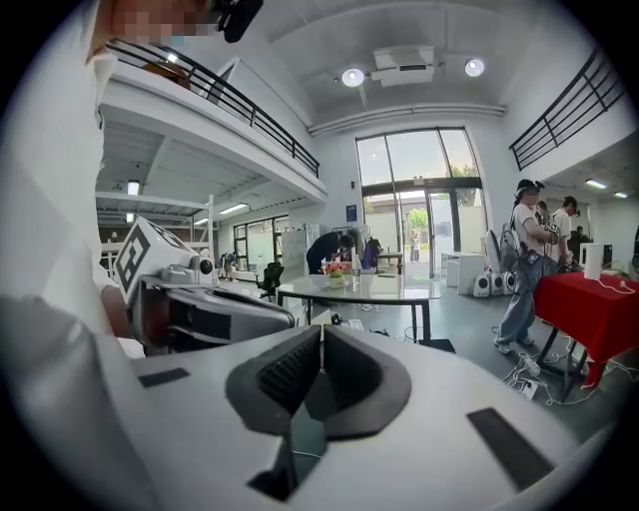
(1) Which one is closer up, the spot at (x=226, y=230) or the spot at (x=219, y=306)?
Solution: The spot at (x=219, y=306).
(2) Guess how far the spot at (x=394, y=228) is from the lens.
Solution: 13.1 ft.
(3) The spot at (x=359, y=115) and the spot at (x=394, y=228): distance?
Solution: 11.3 ft.
